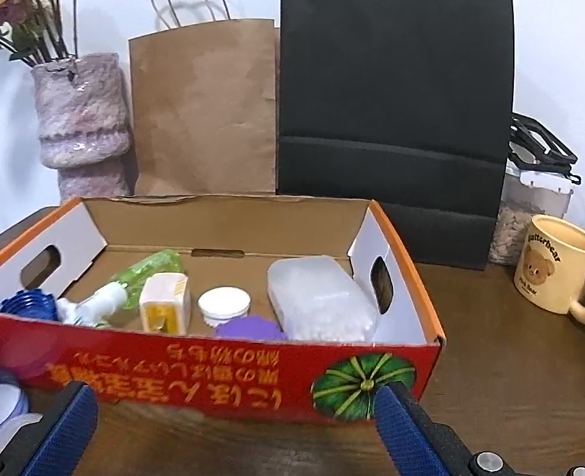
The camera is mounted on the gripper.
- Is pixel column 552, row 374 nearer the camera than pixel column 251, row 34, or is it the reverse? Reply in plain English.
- pixel column 552, row 374
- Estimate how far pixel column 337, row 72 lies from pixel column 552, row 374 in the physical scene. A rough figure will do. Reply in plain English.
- 34 centimeters
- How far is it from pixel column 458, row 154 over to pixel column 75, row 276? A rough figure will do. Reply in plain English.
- I get 42 centimeters.
